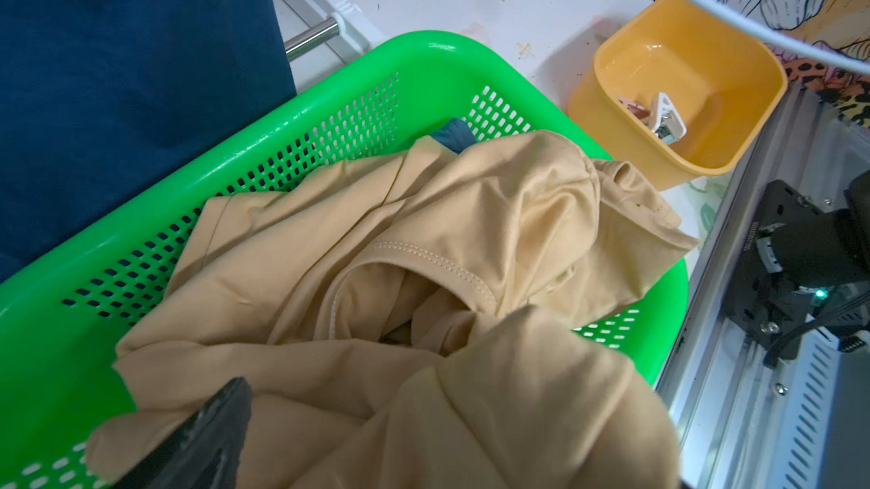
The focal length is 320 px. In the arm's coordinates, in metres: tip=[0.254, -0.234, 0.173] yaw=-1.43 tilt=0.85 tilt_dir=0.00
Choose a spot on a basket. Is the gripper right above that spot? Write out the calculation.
Basket: pixel (35, 384)
Spot straight below the gripper: (384, 380)
Gap right in the picture ≈ -0.175 m
Gap up in the picture ≈ -0.003 m
Picture right, in the arm's axes = (cos(yaw), sin(yaw)) = (cos(-1.43), sin(-1.43)) = (0.140, -0.990)
Picture up, in the arm's axes = (-sin(yaw), cos(yaw)) = (0.990, 0.140)
Move = gap right × picture right + gap up × picture up = -0.175 × (0.140, -0.990) + (-0.003) × (0.990, 0.140) = (-0.027, 0.173) m
Target = tip + move = (0.254, -0.234) + (-0.027, 0.173) = (0.227, -0.061) m
Distance to move = √((-0.027)² + 0.173²) = 0.175 m
Lined up (within 0.02 m)? 0.175 ≥ 0.02, so no
